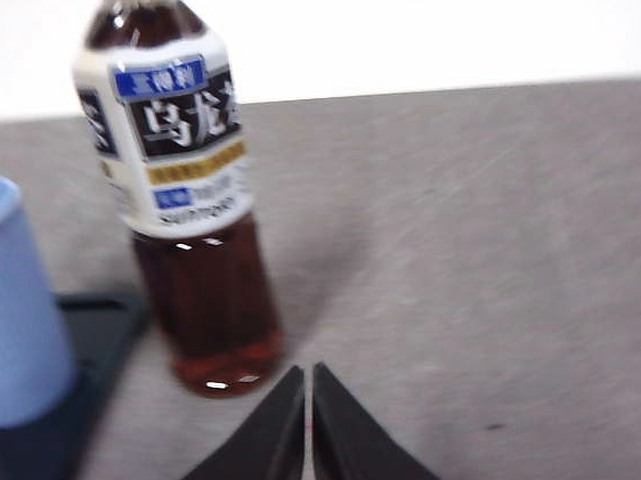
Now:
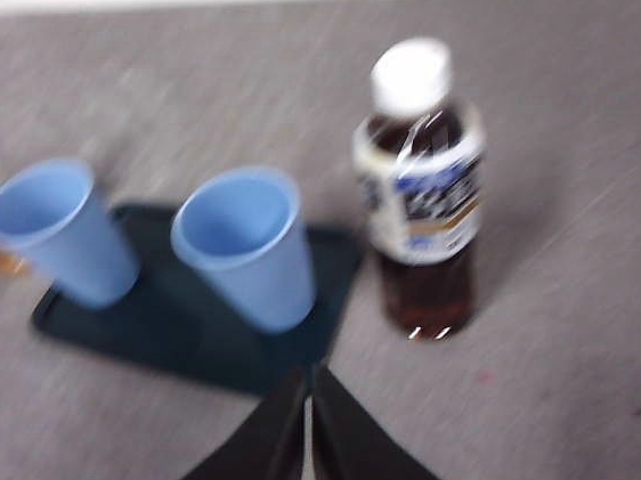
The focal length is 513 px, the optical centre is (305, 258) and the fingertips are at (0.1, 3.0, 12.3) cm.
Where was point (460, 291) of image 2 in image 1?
[258, 316]
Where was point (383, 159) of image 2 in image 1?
[99, 53]
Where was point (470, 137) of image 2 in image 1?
[212, 37]
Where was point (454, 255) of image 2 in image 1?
[226, 229]
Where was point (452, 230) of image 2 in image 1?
[212, 180]
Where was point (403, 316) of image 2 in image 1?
[192, 371]
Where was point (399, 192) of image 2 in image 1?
[124, 97]
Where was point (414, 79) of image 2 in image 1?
out of view
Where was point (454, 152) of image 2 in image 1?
[190, 44]
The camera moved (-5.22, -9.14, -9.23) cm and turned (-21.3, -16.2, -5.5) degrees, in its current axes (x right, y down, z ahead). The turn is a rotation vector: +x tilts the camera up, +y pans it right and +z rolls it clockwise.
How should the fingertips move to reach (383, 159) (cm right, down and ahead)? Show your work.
In image 1: (99, 53)
Lens distortion: small
Corrected for the turn = (99, 53) rotated by (21.3, 16.2, 5.5) degrees = (258, -210)
Parallax in y = -210 − 159 = -369 px
Pixels from centre = -210 − 258 = -468 px
Depth = (focal length × move down − pixels from centre × move ahead) / parallax = (513 × (-9.14) − (-468) × (-9.23)) / (-369) = (-4688.82 − 4319.64) / (-369) = -9008.46 / (-369) = 24.4 cm
Right of the camera = (x − centre x) × depth / focal length = (383 − 305) × 24.4 / 513 = 3.7 cm
Down from the camera = (y − centre y) × depth / focal length = (159 − 258) × 24.4 / 513 = -4.7 cm
Offset = (right, down, depth) − fingertips = (3.7, -4.7, 24.4) − (0.1, 3.0, 12.3) = (3.6, -7.7, 12.1) cm
If I closed now, would that point be between the fingertips? no
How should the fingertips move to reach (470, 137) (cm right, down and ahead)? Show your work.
In image 1: (212, 37)
Lens distortion: small
Corrected for the turn = (212, 37) rotated by (21.3, 16.2, 5.5) degrees = (393, -249)
Parallax in y = -249 − 137 = -386 px
Pixels from centre = -249 − 258 = -507 px
Depth = (focal length × move down − pixels from centre × move ahead) / parallax = (513 × (-9.14) − (-507) × (-9.23)) / (-386) = (-4688.82 − 4679.61) / (-386) = -9368.43 / (-386) = 24.3 cm
Right of the camera = (x − centre x) × depth / focal length = (470 − 305) × 24.3 / 513 = 7.8 cm
Down from the camera = (y − centre y) × depth / focal length = (137 − 258) × 24.3 / 513 = -5.7 cm
Offset = (right, down, depth) − fingertips = (7.8, -5.7, 24.3) − (0.1, 3.0, 12.3) = (7.7, -8.7, 12.0) cm
If I closed now, would that point be between the fingertips? no
